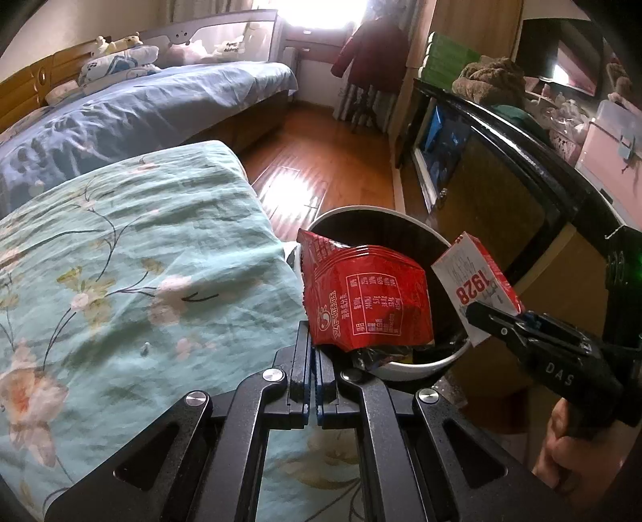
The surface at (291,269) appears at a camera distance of 19 cm.
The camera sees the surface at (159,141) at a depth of 55 cm.
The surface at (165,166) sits 26 cm from the camera.
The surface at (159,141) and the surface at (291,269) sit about 66 cm from each other.
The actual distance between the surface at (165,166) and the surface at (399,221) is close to 31 cm.
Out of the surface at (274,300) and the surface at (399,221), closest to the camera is the surface at (274,300).
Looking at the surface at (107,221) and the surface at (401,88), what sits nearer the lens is the surface at (107,221).
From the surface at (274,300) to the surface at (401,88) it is 207 cm.
